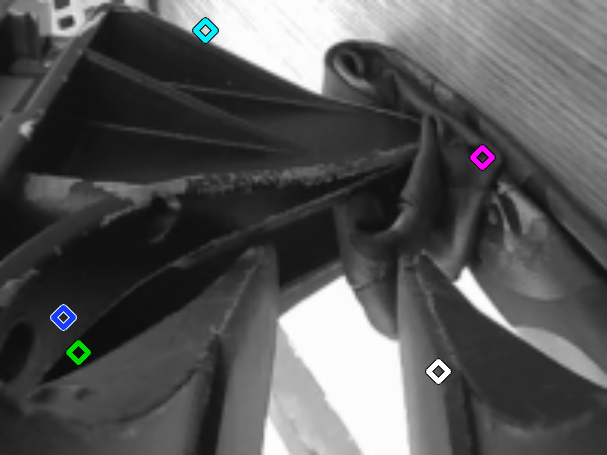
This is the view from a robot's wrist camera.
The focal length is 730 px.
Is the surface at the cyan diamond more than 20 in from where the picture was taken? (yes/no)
no
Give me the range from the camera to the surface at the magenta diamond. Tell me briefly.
6.1 in, roughly.
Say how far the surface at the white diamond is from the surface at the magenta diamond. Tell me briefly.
It's about 3.2 in.
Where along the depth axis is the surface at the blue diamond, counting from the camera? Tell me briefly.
4.2 in.
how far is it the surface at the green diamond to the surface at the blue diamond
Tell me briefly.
About 0.5 in, straight-line.
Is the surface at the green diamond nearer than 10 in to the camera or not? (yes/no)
yes
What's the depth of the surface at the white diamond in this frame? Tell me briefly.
It's about 3.3 in away.
